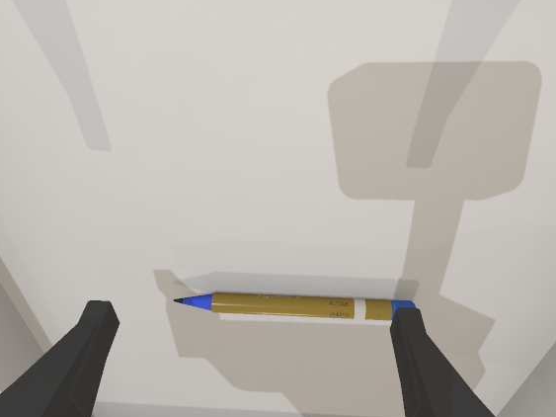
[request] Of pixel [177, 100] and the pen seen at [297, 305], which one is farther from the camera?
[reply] The pen seen at [297, 305].
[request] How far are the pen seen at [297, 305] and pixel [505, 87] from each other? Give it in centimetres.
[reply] 10.2 cm.
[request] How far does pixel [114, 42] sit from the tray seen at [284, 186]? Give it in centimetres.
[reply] 6.2 cm.
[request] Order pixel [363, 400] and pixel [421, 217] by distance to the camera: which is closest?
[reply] Pixel [421, 217].
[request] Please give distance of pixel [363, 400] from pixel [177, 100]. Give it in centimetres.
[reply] 18.5 cm.
